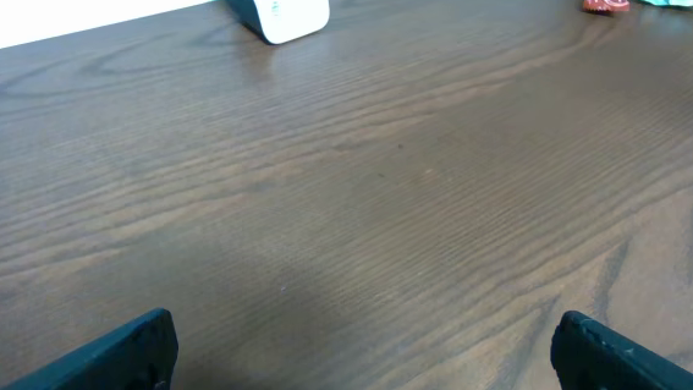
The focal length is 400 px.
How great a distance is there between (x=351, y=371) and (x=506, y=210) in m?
0.160

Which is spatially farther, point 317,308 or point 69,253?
point 69,253

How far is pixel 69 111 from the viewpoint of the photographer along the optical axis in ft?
1.200

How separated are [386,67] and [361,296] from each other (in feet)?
0.865

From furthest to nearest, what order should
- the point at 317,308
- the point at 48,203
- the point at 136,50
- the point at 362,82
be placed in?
the point at 136,50, the point at 362,82, the point at 48,203, the point at 317,308

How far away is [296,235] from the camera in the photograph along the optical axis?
0.900ft

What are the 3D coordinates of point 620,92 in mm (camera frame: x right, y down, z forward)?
(278, -104, 388)

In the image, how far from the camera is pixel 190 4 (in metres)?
0.518

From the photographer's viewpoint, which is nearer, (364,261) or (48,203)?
(364,261)

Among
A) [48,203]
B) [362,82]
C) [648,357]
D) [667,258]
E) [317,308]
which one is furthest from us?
[362,82]

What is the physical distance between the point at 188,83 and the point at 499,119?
301mm

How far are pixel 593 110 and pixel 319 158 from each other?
26.7cm

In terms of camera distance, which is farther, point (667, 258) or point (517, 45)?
point (517, 45)

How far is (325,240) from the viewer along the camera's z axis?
0.889ft

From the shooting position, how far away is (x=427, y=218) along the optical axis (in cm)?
28.3

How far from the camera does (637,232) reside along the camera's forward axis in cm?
27.3

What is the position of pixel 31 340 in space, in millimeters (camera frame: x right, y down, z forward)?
(-176, 81, 227)

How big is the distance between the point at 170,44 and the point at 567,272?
0.450 meters

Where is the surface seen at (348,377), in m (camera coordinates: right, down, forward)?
(0.001, 0.097, 0.212)

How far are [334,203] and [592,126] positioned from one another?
0.251 m

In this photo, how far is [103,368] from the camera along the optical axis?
0.253 ft

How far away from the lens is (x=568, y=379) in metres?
0.086

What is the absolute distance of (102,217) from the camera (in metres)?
0.285
